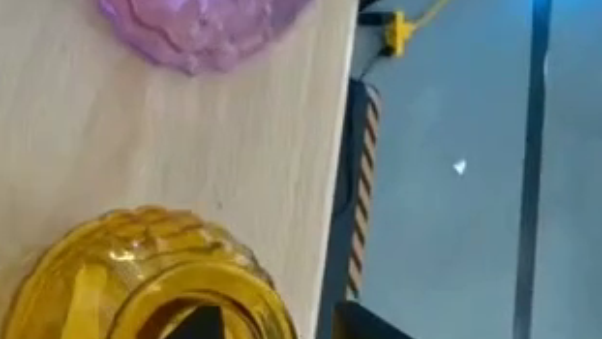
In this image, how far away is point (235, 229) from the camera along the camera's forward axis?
21.6cm

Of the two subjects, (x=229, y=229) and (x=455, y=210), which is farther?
(x=455, y=210)

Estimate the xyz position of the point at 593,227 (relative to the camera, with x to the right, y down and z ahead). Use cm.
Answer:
(86.8, 18.1, 199.8)

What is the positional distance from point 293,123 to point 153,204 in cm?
6.4

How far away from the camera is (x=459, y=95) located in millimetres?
1775

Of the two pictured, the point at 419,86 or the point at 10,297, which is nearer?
the point at 10,297

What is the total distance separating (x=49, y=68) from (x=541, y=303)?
182.2 cm

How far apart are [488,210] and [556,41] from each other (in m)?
0.652

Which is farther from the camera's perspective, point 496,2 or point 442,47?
point 496,2

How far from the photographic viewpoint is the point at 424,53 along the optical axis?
1.726 m

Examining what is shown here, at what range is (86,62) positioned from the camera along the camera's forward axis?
19.7cm

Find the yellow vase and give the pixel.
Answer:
(59,332)

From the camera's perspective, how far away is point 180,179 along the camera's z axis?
0.682 ft

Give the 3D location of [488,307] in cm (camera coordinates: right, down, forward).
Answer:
(48.4, 36.3, 168.8)

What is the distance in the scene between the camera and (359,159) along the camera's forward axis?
5.026ft

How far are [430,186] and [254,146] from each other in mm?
1464

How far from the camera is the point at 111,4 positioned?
0.645ft

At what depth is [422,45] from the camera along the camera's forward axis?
1726 millimetres
